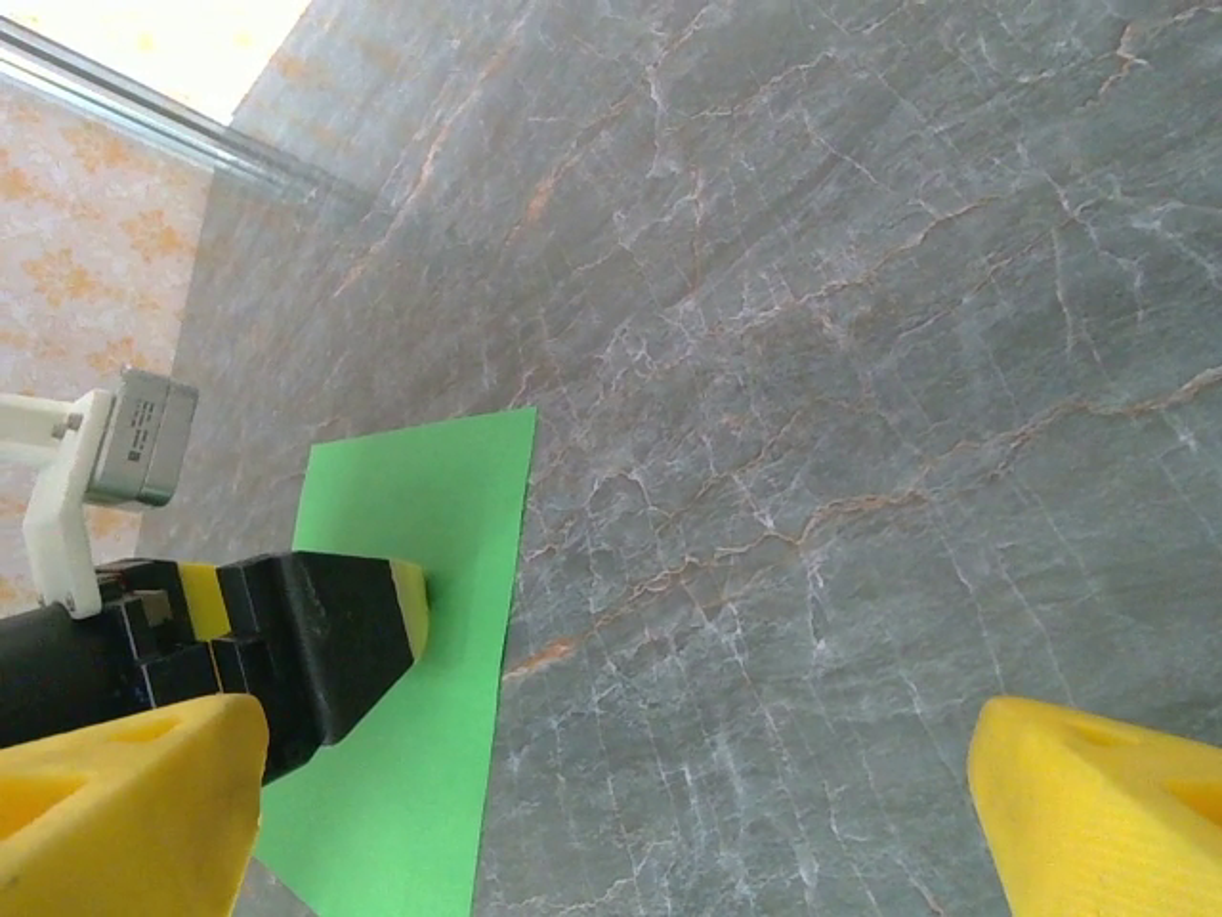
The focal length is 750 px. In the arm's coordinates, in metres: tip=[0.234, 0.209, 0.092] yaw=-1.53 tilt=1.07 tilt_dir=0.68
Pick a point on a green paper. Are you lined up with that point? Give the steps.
Green paper: at (371, 831)
Where the gripper would land, going straight down: (919, 724)
Offset right in the picture ≈ -0.214 m
Offset up in the picture ≈ -0.040 m
Picture right, in the arm's axes = (cos(yaw), sin(yaw)) = (cos(-1.53), sin(-1.53)) = (0.041, -0.999)
Picture up, in the arm's axes = (-sin(yaw), cos(yaw)) = (0.999, 0.041)
Move = offset right × picture right + offset up × picture up = -0.214 × (0.041, -0.999) + (-0.040) × (0.999, 0.041) = (-0.049, 0.212) m
New position = tip + move = (0.234, 0.209) + (-0.049, 0.212) = (0.185, 0.421) m
Length of the move = √((-0.049)² + 0.212²) = 0.218 m
Lined up (within 0.02 m)? 0.218 ≥ 0.02, so no
